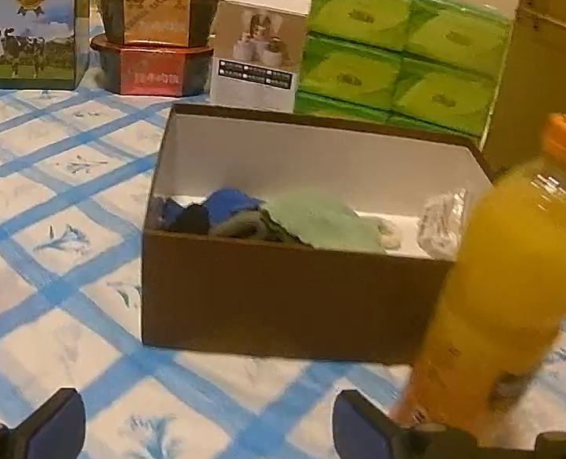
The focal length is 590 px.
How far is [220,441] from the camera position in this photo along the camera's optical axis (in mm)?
408

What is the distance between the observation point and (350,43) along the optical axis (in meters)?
0.744

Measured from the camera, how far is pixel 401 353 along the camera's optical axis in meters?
0.493

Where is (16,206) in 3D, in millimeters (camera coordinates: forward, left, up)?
(604, 296, 28)

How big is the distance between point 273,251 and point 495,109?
1.498 feet

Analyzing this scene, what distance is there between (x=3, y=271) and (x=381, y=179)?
0.425 metres

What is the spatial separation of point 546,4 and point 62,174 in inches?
24.71

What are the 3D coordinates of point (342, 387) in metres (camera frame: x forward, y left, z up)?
(0.473, -0.051, -0.130)

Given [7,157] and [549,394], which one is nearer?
[549,394]

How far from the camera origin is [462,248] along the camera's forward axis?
34.4 cm

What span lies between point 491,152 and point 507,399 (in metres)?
0.475

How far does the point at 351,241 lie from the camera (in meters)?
0.504

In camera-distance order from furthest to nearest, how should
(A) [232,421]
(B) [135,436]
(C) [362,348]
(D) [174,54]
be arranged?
(D) [174,54], (C) [362,348], (A) [232,421], (B) [135,436]

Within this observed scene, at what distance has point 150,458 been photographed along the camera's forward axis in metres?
0.384

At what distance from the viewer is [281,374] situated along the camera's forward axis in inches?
18.64

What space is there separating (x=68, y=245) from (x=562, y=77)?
607 mm

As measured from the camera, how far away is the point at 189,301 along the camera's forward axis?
0.443 m

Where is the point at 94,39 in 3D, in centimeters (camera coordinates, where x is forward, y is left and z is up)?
(87.8, 29.8, 31.2)

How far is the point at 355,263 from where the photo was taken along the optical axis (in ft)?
1.405

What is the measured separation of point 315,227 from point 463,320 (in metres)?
0.195

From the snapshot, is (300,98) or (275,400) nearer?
(275,400)

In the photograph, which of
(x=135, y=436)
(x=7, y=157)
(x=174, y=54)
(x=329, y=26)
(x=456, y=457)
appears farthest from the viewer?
(x=174, y=54)

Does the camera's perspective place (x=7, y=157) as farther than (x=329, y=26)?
No
